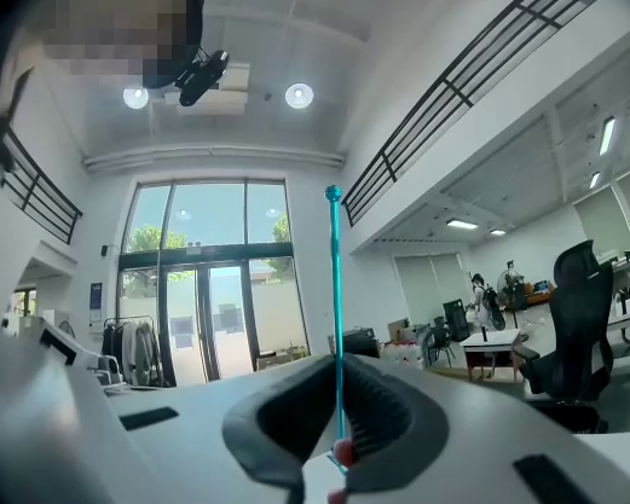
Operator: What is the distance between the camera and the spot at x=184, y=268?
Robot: Looks like 302 centimetres.
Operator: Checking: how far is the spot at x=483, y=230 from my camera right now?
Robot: 385 centimetres.
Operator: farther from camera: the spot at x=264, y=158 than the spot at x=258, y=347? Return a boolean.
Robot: True
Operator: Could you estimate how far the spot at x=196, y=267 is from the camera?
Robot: That's 309 centimetres.
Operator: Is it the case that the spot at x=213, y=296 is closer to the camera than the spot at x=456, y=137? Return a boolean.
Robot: False
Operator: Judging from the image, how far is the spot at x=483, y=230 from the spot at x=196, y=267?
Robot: They're about 691 centimetres apart.
